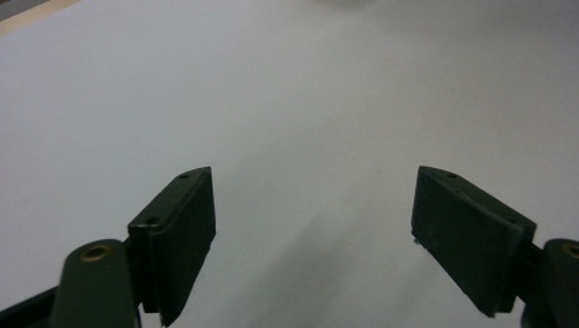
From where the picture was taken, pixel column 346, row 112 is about 18.9 centimeters away.
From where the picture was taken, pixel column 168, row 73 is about 23.1 centimeters away.
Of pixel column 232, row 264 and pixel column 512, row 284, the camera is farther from pixel column 232, row 264.
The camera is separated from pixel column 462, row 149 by 16.5 centimeters.
